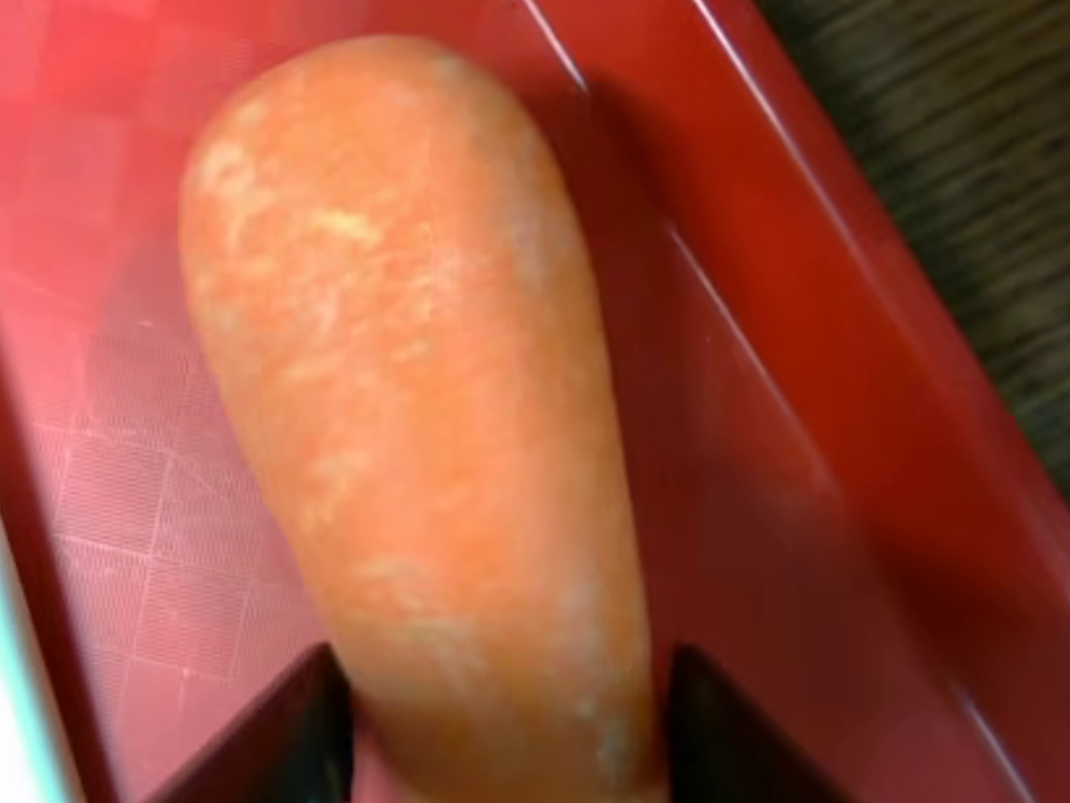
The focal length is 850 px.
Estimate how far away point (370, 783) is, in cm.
10.1
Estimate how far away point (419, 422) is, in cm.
7.5
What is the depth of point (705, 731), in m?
0.075
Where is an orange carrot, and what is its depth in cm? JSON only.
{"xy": [388, 270], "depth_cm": 7.2}
